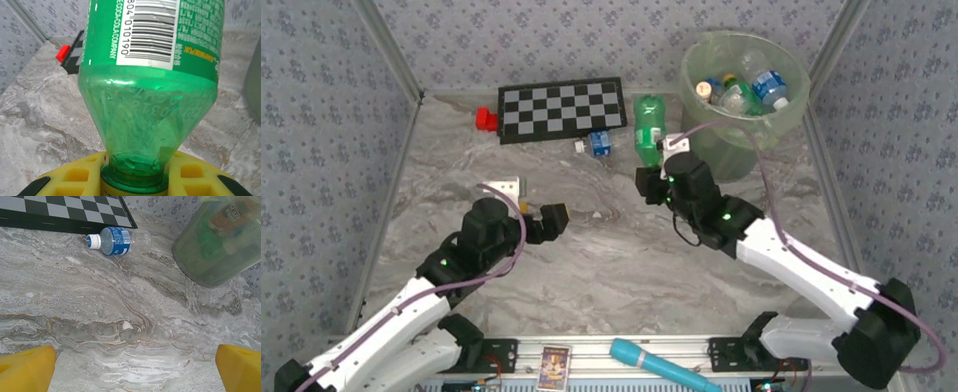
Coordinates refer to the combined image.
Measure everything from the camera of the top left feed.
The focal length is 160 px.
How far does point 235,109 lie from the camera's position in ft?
1.035

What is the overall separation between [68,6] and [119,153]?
26.10 inches

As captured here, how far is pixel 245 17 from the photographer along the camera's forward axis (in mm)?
434

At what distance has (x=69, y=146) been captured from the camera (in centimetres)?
37.5

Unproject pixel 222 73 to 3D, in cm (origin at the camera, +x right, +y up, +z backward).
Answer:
(21.4, 5.8, -36.9)

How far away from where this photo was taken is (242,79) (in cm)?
34.7

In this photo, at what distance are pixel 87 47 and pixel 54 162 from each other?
37.6 centimetres

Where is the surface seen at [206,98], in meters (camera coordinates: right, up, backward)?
(0.030, 0.000, -0.063)

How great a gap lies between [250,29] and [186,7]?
19.29 inches

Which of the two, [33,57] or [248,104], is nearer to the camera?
[248,104]

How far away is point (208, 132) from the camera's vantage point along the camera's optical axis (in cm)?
30.5

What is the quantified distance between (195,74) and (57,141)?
40.7 cm

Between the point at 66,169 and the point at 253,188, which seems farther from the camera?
the point at 253,188

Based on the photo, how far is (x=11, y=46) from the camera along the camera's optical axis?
64.0 centimetres

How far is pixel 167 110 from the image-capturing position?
60 millimetres

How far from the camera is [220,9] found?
67mm

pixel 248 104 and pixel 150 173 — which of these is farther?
pixel 248 104
